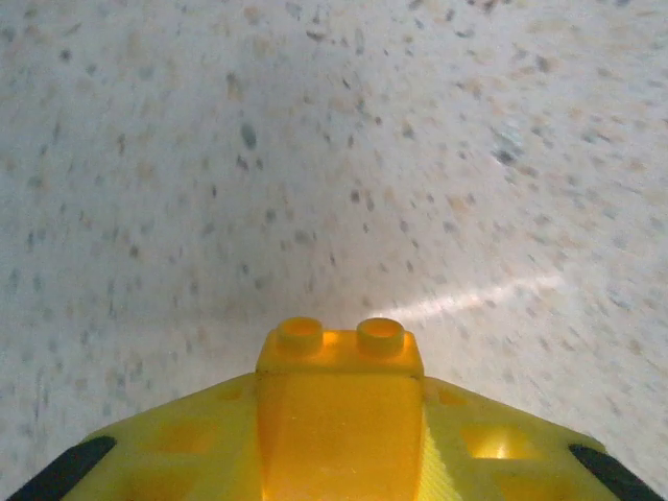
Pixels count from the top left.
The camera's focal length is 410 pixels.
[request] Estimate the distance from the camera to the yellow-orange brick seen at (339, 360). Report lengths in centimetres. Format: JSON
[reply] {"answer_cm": 7.8}
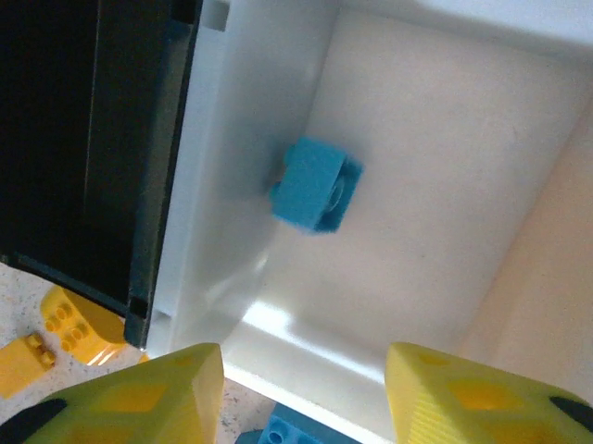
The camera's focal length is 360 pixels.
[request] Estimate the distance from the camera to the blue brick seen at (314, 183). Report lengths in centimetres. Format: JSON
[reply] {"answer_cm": 13.3}
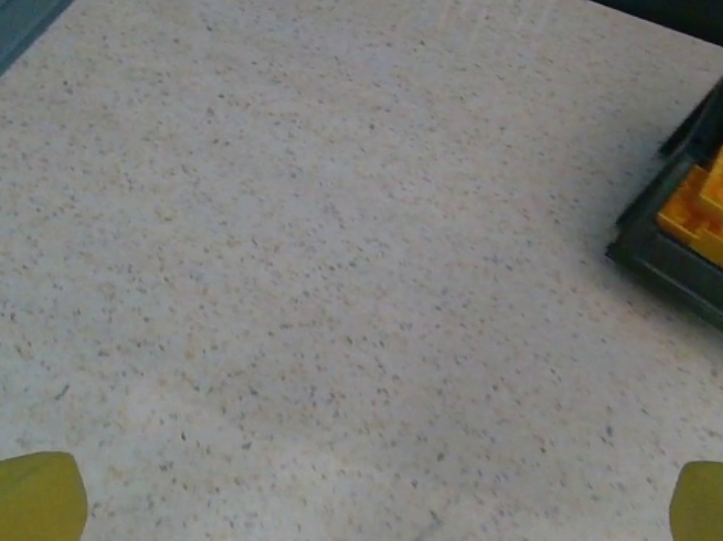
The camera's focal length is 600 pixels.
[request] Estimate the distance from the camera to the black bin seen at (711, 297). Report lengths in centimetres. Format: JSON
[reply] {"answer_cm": 32.3}
